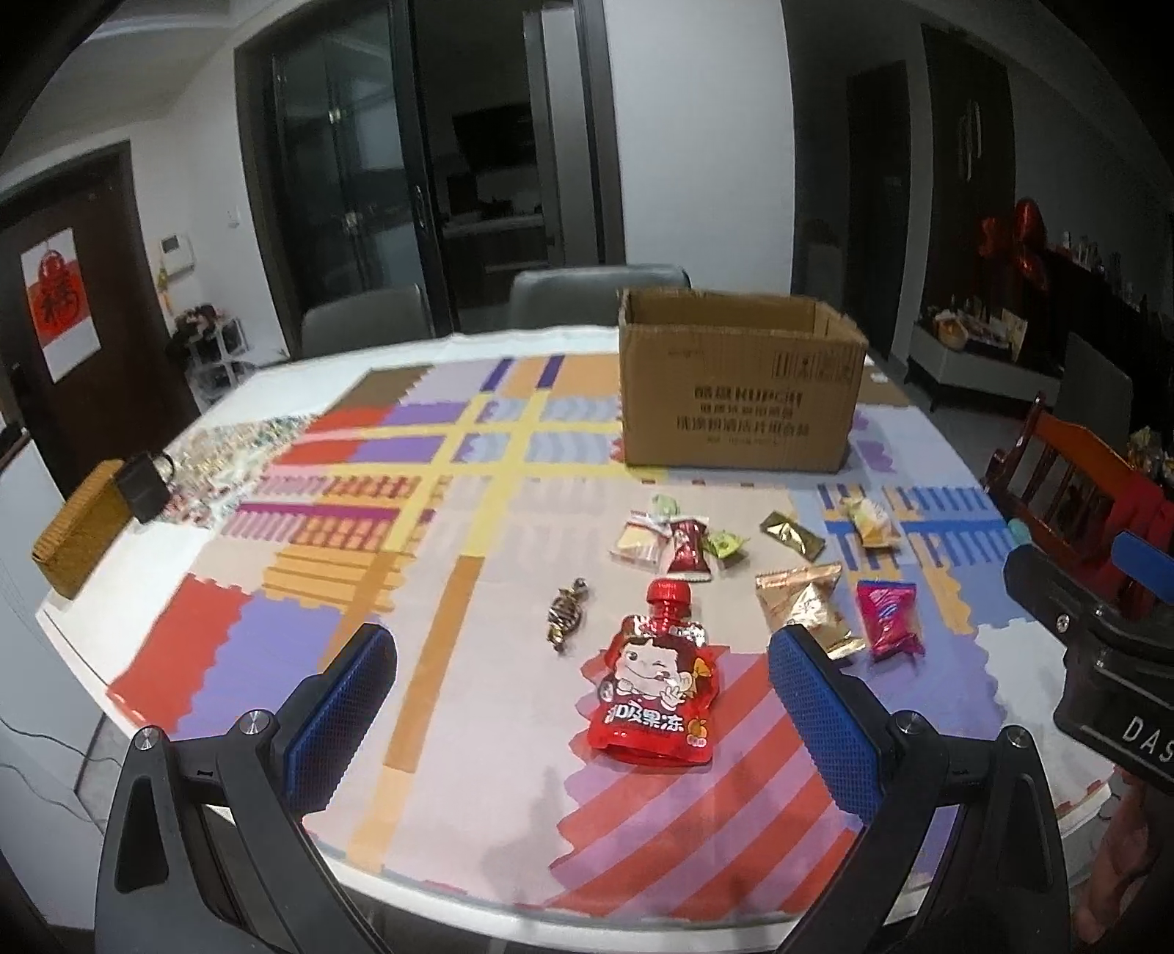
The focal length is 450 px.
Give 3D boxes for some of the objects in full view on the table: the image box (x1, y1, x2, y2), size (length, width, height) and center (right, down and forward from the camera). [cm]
- red jelly pouch: [587, 616, 718, 767], [9.7, 7.3, 2.7], [4.6, 13.4, 25.6] cm
- red jelly pouch: [856, 581, 925, 660], [6.2, 5.0, 3.0], [22.9, 10.4, 26.9] cm
- brown wrapped candy: [547, 578, 588, 654], [5.9, 2.1, 1.8], [-1.3, 9.7, 32.0] cm

